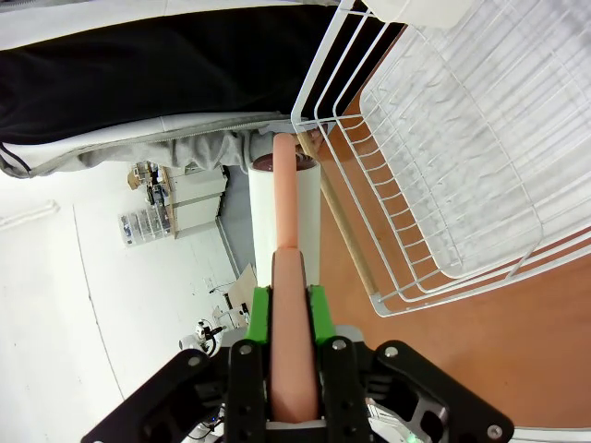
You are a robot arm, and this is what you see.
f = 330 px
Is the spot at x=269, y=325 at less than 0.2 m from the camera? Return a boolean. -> true
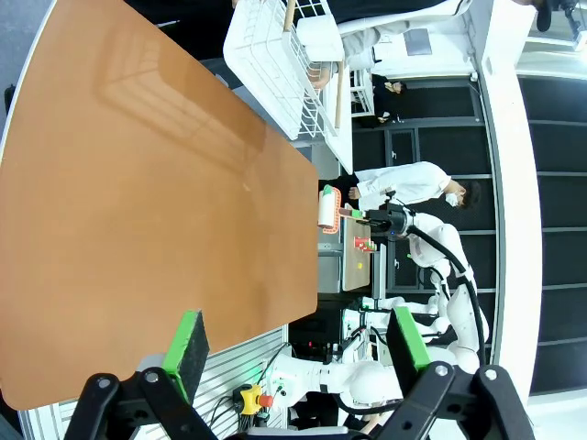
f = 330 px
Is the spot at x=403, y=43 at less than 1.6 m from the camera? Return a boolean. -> false
